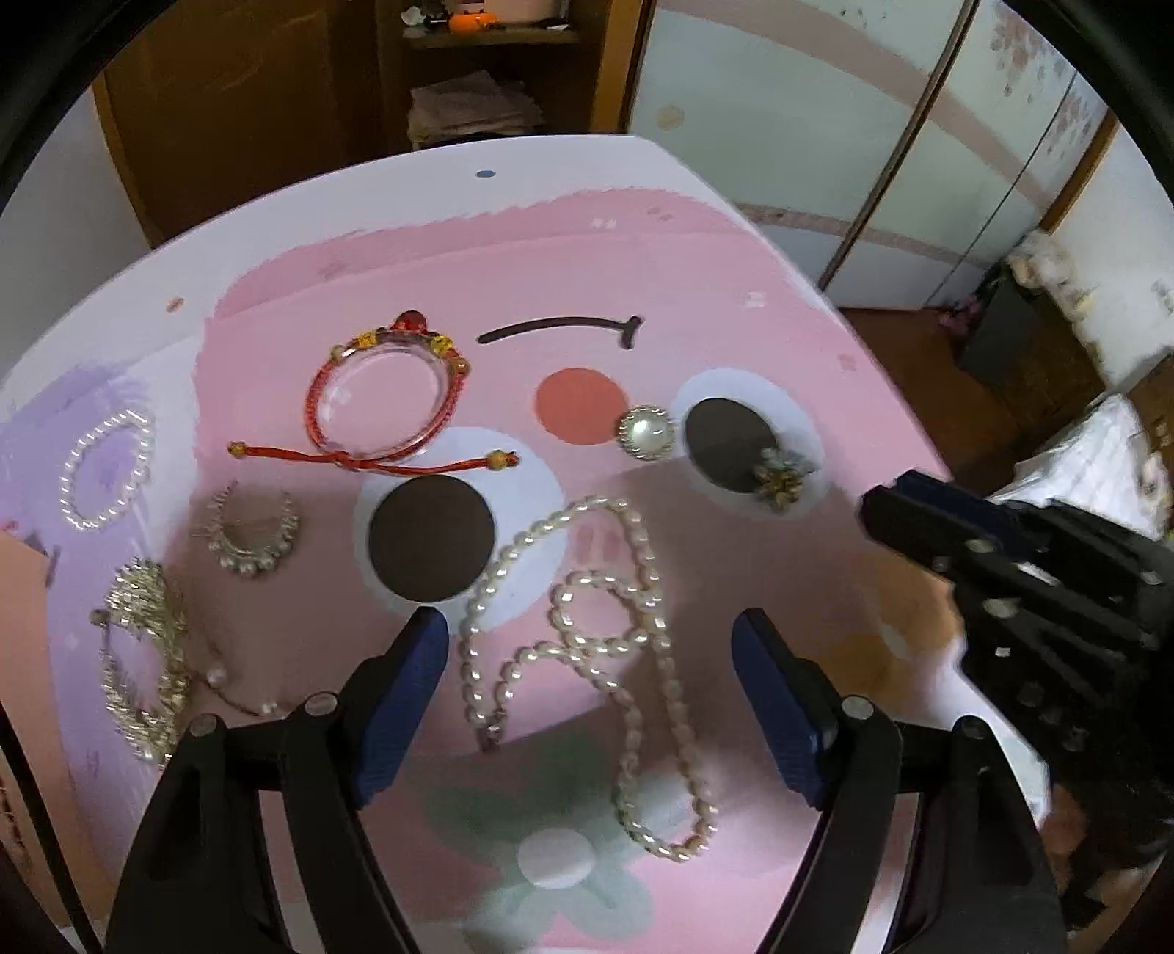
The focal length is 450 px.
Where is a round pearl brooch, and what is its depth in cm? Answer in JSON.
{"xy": [644, 432], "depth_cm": 15.6}
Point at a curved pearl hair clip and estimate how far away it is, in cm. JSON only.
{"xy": [249, 531], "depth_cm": 12.3}
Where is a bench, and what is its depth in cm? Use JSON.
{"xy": [734, 243], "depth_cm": 23.1}
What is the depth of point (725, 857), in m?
0.10
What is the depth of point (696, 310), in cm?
19.5
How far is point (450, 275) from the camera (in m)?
0.18
